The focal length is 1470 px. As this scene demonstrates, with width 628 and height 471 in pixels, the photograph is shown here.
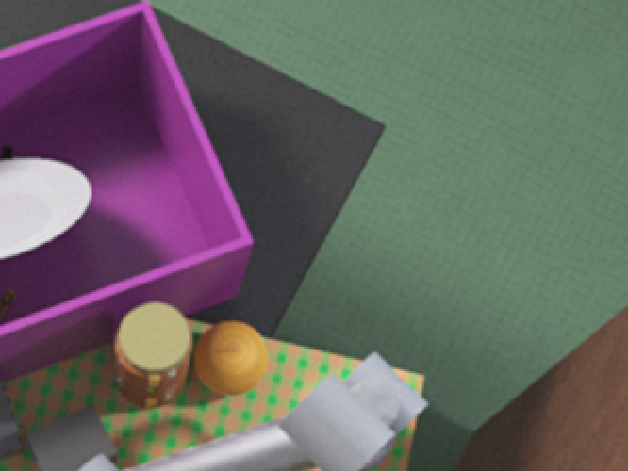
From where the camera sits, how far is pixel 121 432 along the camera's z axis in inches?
56.12

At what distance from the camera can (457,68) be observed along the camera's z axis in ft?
8.528

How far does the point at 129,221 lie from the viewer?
1.495m

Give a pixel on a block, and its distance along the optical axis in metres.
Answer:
(70, 445), 1.360 metres

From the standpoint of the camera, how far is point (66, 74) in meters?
1.447

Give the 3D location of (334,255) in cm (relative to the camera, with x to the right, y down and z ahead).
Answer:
(3.4, 3.3, 245.5)

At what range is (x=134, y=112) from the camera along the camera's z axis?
5.039ft

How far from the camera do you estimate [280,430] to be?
1.119 metres

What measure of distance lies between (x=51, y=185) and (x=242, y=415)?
295 mm

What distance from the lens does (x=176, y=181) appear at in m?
1.517

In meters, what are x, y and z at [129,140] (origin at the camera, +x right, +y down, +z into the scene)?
(-0.192, -0.100, 1.525)

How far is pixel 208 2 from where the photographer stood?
257.8cm
